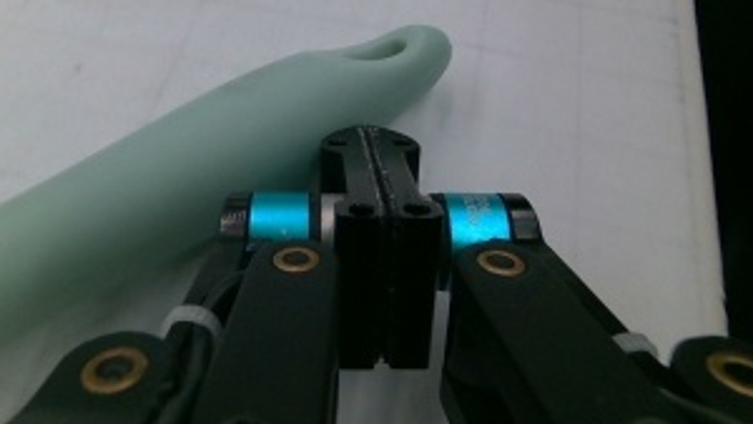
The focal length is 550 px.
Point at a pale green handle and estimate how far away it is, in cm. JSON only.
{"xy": [106, 222], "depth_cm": 8.8}
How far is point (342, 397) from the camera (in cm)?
9.6
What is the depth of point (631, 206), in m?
0.115
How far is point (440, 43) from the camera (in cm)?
11.4
